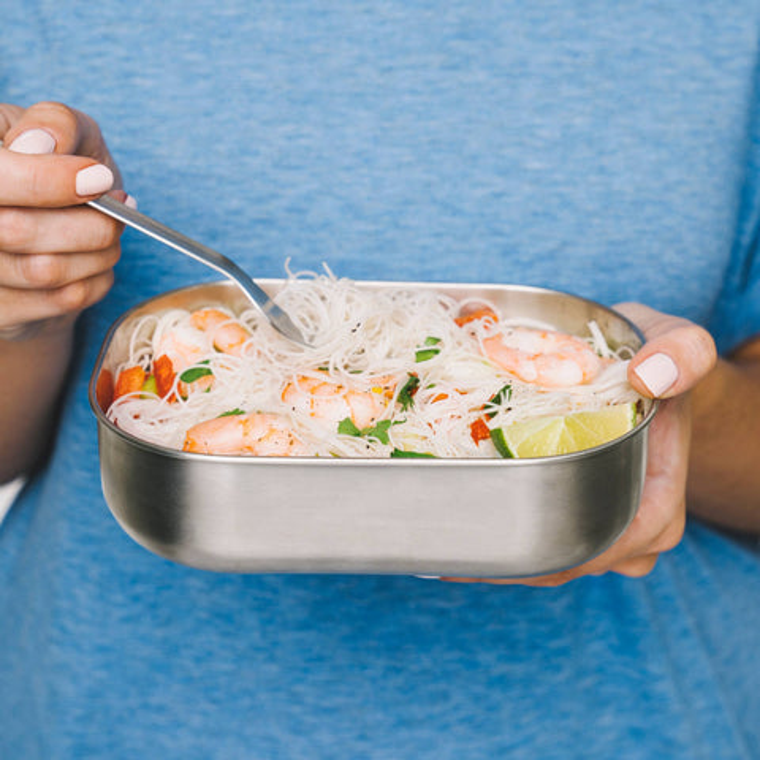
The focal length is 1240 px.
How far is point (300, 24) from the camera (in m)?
0.510
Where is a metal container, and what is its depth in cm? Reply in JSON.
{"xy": [376, 490], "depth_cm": 35.7}
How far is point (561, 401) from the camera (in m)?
0.428
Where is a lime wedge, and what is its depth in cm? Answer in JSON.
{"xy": [564, 433], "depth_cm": 38.9}
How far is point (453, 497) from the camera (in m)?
0.360
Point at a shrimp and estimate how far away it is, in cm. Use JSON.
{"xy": [244, 436], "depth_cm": 39.2}
